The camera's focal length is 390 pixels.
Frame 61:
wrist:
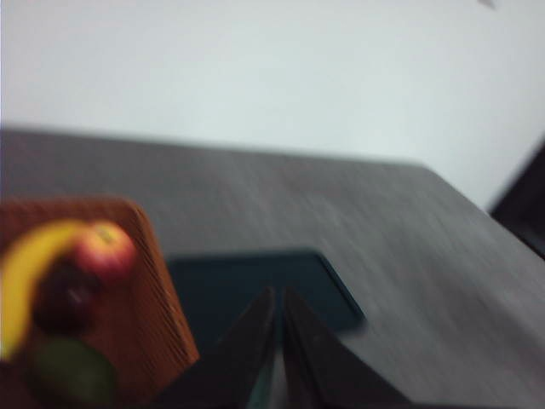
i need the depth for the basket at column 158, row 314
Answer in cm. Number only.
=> 39.6
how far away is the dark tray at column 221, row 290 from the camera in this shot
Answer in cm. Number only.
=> 51.3
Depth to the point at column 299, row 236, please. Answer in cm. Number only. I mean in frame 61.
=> 67.4
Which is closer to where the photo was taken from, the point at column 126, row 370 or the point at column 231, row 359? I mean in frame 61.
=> point at column 231, row 359
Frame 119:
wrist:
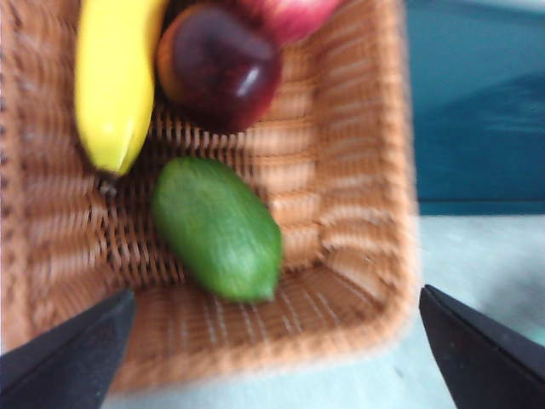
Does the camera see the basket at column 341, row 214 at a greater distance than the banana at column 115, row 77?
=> yes
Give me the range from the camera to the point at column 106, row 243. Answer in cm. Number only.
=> 22.5
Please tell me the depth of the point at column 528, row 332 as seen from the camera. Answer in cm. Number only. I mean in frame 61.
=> 68.8
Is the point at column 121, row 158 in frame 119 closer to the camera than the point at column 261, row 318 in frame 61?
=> no
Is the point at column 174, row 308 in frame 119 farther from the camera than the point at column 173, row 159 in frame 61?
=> no
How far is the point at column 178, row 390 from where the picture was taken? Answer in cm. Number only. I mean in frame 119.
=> 24.1
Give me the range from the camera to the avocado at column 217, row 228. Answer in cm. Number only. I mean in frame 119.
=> 19.4
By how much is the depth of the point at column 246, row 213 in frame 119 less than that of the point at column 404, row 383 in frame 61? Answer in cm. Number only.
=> 30.1
